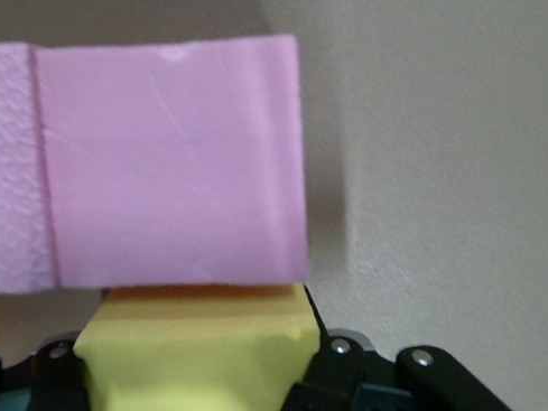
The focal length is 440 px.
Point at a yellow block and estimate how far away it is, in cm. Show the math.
Position in the image: (176, 348)
Edges: (75, 351), (317, 347)
Size in pixels = sqrt((317 - 75)^2 + (351 - 347)^2) = 242 px
Actual size: about 6.1 cm
Depth = focal length * actual size / size in pixels = 440 * 6.1 / 242 = 11.1 cm
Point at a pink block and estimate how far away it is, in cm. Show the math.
Position in the image: (174, 147)
Edges: (48, 172), (301, 158)
Size in pixels = sqrt((301 - 48)^2 + (172 - 158)^2) = 253 px
Actual size: about 6.1 cm
Depth = focal length * actual size / size in pixels = 440 * 6.1 / 253 = 10.6 cm
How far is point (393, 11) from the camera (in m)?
0.156
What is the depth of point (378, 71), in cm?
15.8
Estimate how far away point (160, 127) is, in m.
0.103
